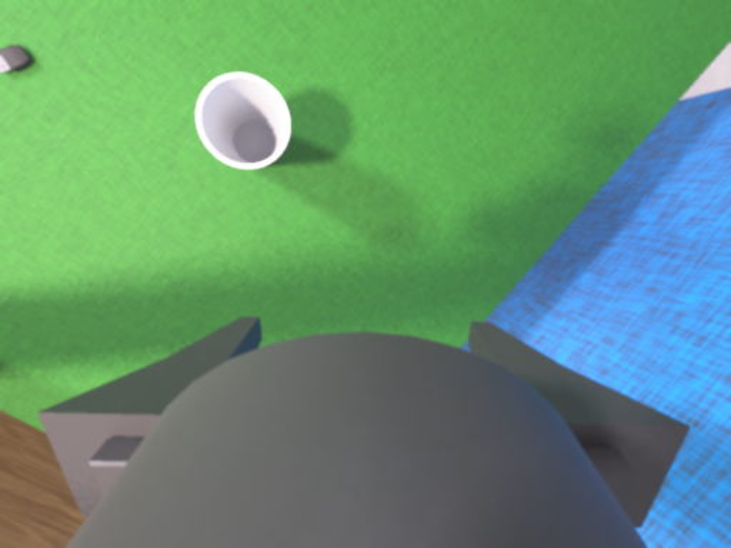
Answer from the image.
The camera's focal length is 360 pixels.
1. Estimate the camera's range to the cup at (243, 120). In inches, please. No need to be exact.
Along the camera's viewing axis, the cup at (243, 120) is 14 in out.
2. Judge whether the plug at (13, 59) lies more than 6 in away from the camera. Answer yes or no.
yes
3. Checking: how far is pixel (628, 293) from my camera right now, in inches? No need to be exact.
Looking through the camera, pixel (628, 293) is about 20 in away.
